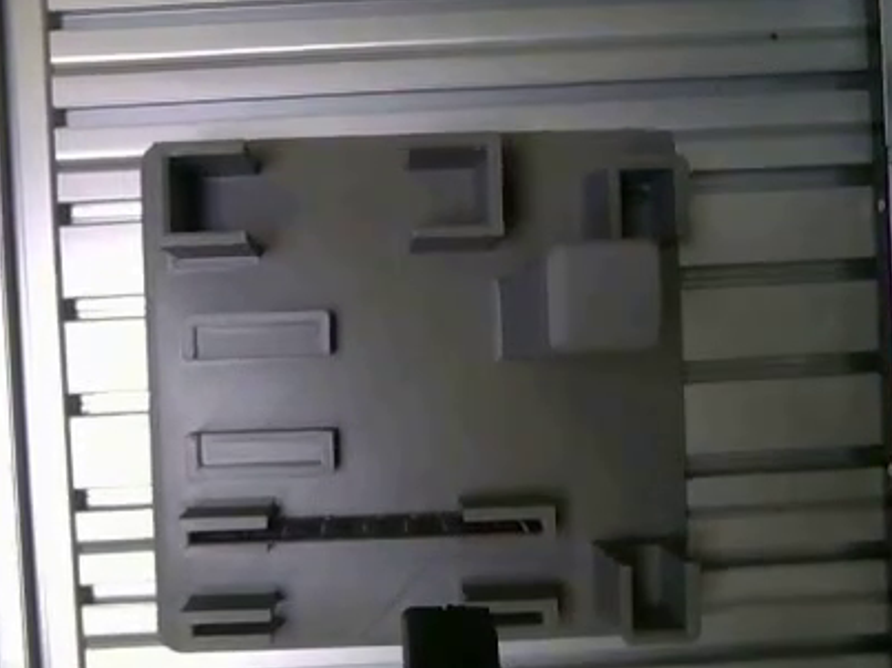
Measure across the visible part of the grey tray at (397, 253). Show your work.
True size ≈ 21.8 cm
Edge pixels: (148, 398), (684, 384)
Size in the image = √((684 − 148)² + (398 − 384)²) = 536 px
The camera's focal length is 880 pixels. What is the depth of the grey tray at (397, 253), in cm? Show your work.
Distance = focal length × true size ÷ size in the image = 880 × 21.8 ÷ 536 = 35.8 cm
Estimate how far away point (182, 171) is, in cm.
33.3
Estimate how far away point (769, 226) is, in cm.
36.2
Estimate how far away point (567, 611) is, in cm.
35.5
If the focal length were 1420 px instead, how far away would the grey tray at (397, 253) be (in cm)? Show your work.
Distance = focal length × true size ÷ size in the image = 1420 × 21.8 ÷ 536 = 57.8 cm
